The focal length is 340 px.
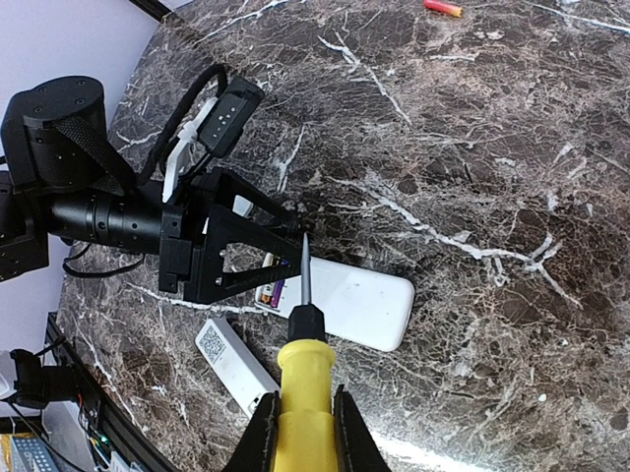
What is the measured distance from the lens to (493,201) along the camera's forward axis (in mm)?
221

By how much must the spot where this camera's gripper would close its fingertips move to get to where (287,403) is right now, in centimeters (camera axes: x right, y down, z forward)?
(-0.5, -0.7, -1.0)

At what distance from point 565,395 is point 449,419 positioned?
8.7cm

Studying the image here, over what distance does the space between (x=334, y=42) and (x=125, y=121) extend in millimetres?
419

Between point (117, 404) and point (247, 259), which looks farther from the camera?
point (117, 404)

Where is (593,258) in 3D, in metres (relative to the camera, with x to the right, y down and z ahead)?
(0.200, 0.015, 0.175)

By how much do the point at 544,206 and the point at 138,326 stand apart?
45.6 centimetres

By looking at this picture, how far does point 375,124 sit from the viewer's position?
282mm

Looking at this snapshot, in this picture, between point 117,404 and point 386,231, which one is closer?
point 386,231

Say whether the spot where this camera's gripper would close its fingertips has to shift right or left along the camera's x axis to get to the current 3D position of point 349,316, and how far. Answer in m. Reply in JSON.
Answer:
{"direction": "right", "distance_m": 0.032}

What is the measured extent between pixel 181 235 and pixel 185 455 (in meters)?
0.28

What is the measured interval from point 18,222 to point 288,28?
36.5cm

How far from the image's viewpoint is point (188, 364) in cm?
33.5

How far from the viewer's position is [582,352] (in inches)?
6.57

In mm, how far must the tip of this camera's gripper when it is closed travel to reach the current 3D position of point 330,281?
162

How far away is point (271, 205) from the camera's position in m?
0.28

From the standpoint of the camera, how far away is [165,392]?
345 mm

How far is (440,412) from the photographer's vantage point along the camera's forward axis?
208mm

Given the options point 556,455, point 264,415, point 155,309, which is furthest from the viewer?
point 155,309

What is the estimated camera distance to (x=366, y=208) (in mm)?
271

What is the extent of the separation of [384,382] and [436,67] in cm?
27.1

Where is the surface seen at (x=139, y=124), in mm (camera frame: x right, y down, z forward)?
(-281, -189, 501)

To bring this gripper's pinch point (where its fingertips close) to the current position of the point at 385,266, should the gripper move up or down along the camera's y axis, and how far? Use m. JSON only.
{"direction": "up", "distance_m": 0.029}

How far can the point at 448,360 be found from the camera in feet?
0.70

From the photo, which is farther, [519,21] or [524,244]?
[519,21]

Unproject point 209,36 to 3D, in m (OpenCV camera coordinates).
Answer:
(-0.154, -0.319, 0.458)

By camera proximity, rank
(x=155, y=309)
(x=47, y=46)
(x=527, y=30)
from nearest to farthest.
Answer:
(x=527, y=30) → (x=155, y=309) → (x=47, y=46)
